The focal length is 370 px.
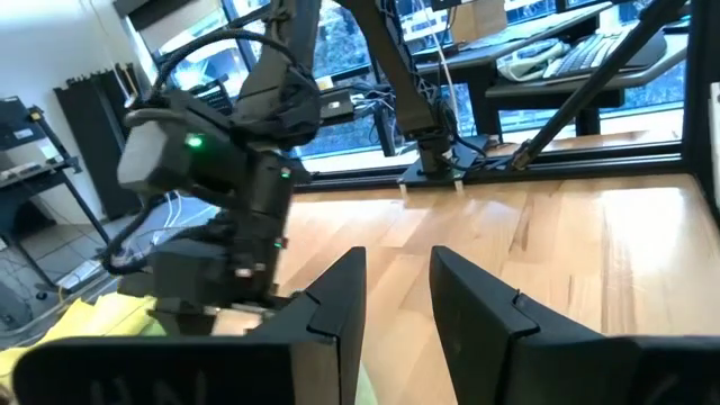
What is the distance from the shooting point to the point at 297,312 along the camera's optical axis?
0.219 ft

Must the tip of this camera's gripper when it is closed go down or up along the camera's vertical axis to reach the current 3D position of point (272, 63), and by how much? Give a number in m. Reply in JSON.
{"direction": "up", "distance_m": 0.148}

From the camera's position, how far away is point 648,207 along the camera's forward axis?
0.43m

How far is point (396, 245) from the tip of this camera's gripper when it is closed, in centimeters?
42.2

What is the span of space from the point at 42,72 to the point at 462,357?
17.218ft

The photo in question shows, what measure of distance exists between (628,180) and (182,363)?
1.980ft

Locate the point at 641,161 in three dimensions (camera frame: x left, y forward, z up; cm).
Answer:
(-38.2, 49.4, 6.1)

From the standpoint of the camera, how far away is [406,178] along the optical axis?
0.68 metres

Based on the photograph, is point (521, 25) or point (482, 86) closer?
point (482, 86)

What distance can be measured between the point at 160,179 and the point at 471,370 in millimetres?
219

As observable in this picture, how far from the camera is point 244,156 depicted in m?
0.28

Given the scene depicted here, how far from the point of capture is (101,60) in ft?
13.52

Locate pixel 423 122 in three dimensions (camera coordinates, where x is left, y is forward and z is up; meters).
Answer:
(-0.099, 0.598, 0.137)

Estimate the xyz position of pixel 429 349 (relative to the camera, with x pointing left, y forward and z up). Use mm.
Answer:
(-63, 343, -136)

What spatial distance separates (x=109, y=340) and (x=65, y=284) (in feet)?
12.52

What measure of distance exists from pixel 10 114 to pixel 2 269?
129.7cm

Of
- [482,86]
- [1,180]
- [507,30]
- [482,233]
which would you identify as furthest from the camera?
[1,180]

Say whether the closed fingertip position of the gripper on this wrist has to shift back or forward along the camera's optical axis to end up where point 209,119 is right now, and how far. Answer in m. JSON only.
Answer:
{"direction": "forward", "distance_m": 0.154}

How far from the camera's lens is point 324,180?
0.86m

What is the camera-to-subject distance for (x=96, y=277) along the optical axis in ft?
10.04

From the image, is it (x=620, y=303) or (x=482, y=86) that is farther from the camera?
(x=482, y=86)

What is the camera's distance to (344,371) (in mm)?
70

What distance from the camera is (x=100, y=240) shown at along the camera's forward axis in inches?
140.33

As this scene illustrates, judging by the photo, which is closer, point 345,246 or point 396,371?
point 396,371

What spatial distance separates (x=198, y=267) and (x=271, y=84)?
0.17m

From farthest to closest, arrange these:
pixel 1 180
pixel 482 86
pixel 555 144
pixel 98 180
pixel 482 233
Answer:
1. pixel 98 180
2. pixel 1 180
3. pixel 482 86
4. pixel 555 144
5. pixel 482 233

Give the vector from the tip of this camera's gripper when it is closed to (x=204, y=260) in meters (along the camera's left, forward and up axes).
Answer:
(0.114, 0.127, -0.017)
